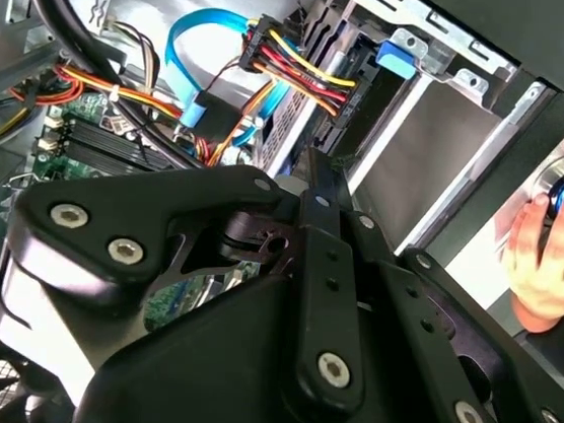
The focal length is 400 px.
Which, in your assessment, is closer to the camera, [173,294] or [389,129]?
[389,129]

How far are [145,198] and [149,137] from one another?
0.193 metres

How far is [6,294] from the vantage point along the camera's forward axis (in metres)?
0.075

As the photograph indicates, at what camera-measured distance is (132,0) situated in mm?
288

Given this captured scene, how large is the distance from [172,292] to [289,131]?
28.4 cm

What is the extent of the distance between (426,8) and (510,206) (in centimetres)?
32.9

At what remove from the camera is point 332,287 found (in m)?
0.085

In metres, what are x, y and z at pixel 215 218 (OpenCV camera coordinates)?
(-0.017, 0.002, 0.102)

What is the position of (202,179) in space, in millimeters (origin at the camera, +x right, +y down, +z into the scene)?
(-20, -8, 102)

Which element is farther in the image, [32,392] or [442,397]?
[32,392]

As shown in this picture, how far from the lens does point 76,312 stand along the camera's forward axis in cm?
6.9

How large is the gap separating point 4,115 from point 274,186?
0.294m

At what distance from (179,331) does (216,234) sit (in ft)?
0.144

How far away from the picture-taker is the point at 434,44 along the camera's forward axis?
17.0 cm

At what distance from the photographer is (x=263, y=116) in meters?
0.264

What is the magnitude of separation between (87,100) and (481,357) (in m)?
0.316

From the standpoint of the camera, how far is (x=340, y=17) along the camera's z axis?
21.2cm

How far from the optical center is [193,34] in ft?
0.996

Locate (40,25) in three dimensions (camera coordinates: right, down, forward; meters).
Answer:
(-0.148, -0.114, 0.243)

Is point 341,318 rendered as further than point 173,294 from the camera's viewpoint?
No

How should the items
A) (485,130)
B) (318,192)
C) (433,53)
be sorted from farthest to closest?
(485,130)
(433,53)
(318,192)

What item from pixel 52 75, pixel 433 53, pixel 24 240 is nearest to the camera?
pixel 24 240

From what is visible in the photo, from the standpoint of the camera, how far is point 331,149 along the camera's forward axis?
0.195 m
